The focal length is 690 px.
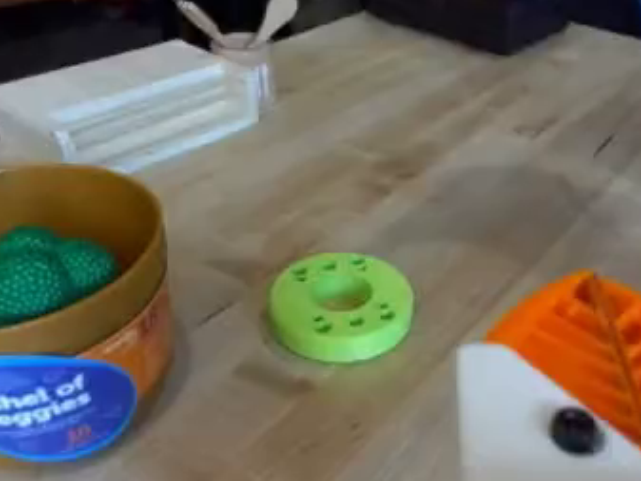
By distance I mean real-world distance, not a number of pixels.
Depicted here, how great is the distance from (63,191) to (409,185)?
0.907 feet

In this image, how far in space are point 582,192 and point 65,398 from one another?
425 millimetres

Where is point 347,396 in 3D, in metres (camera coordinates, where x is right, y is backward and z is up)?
(0.015, -0.384, -0.087)

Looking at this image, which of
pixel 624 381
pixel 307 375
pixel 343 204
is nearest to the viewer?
pixel 624 381

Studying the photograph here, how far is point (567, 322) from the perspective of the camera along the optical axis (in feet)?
0.458

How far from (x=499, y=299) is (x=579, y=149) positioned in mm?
252

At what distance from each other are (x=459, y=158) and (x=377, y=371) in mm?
278

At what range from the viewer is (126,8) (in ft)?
10.976

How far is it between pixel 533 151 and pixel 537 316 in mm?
517

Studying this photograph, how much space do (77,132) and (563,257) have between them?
1.253 feet

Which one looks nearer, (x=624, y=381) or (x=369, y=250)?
(x=624, y=381)

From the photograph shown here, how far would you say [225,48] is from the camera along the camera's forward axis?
0.676 meters

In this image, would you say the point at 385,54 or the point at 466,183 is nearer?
the point at 466,183

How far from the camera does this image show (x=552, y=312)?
144mm

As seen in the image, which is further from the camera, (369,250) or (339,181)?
(339,181)

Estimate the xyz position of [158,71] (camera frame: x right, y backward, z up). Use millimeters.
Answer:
(-138, -638, 147)

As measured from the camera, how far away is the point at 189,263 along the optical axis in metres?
0.490

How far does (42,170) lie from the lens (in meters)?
0.395

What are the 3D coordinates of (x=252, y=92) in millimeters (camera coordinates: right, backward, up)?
(-60, -657, 135)

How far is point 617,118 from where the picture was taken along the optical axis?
2.251 feet

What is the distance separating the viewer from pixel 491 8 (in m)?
0.817

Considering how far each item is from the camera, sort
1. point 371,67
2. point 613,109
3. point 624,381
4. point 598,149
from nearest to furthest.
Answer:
point 624,381, point 598,149, point 613,109, point 371,67

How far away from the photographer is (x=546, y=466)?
104 millimetres
